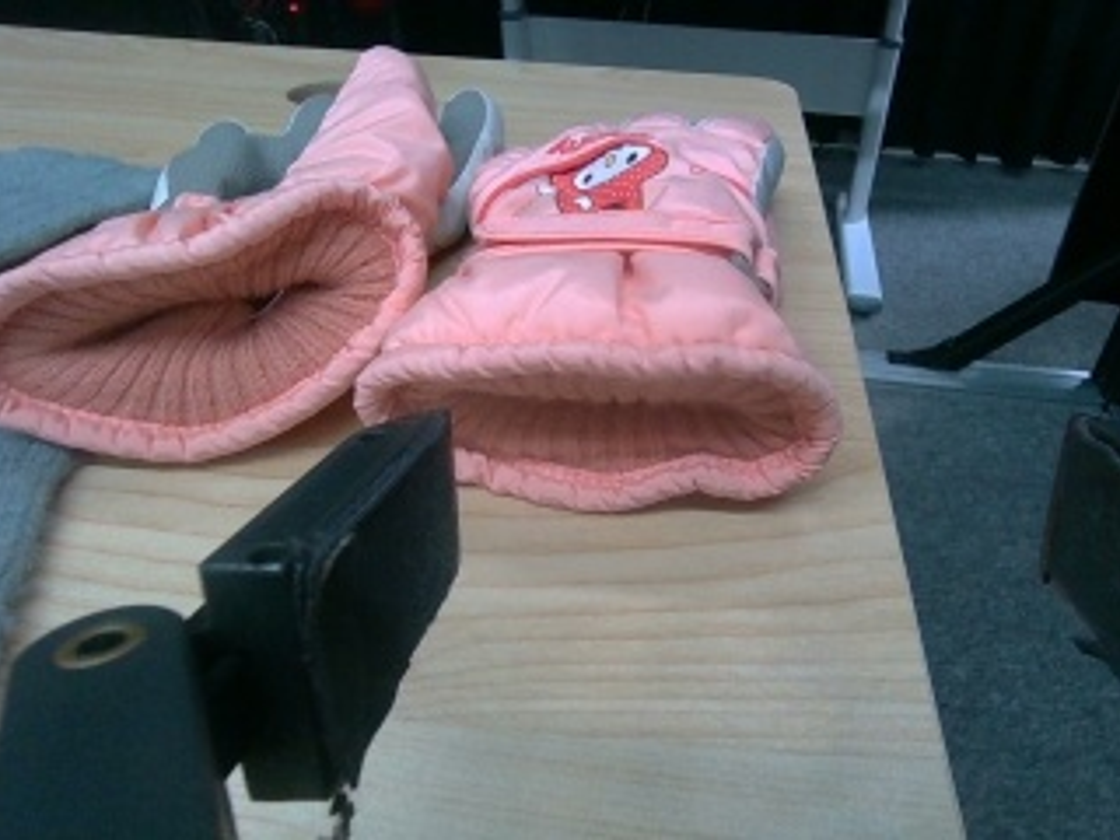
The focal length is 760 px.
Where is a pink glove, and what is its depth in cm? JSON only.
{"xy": [600, 348], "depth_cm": 14.6}
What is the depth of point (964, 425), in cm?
116.5
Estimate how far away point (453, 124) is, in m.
0.305
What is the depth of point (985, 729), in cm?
77.8
